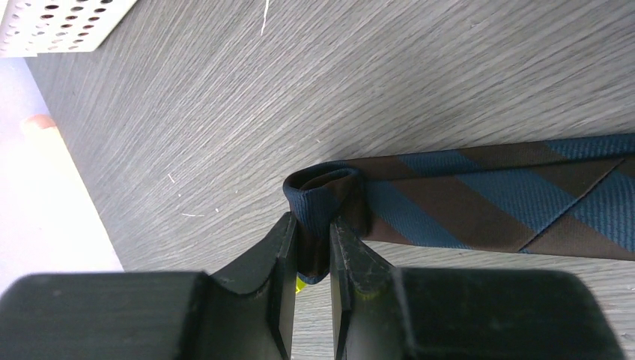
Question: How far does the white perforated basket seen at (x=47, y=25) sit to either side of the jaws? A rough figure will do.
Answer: 20 centimeters to the left.

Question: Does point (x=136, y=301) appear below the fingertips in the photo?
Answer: Yes.

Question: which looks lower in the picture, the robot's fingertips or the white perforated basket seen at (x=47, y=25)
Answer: The robot's fingertips.

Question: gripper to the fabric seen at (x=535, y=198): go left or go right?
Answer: Right.

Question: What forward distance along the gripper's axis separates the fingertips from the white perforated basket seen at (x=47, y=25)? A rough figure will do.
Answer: About 17 centimeters.

